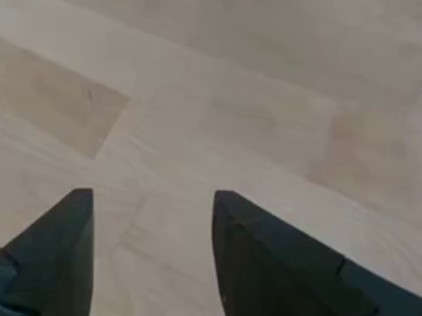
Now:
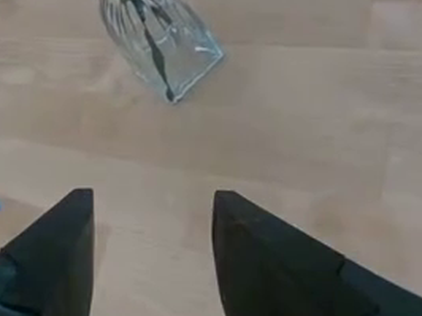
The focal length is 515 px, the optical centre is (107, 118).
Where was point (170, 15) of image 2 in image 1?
out of view
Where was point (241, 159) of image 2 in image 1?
[276, 59]
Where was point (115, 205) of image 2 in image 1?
[140, 81]
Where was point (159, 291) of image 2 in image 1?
[164, 164]
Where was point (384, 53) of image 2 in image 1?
out of view
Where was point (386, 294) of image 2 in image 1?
on the gripper
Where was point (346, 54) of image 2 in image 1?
out of view
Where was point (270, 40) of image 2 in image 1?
out of view
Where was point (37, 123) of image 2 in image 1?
out of view
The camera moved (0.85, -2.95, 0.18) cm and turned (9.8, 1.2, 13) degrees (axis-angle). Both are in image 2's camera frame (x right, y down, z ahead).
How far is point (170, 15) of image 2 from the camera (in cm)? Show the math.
In image 1: out of view, so can't triangulate
Depth by eye ≈ 30.6 cm
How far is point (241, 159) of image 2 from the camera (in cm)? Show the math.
In image 1: (276, 59)
Lens distortion: small
Without the rotation = (276, 59) rotated by (-9.8, -1.2, -13) degrees = (255, 112)
Parallax in y = 112 − 159 = -47 px
Pixels from centre = 112 − 118 = -6 px
Depth = (focal length × move down − pixels from centre × move ahead) ÷ parallax = (515 × (-2.95) − (-6) × 0.18) ÷ (-47) = (-1519.25 − (-1.08)) ÷ (-47) = -1518.17 ÷ (-47) = 32.3 cm
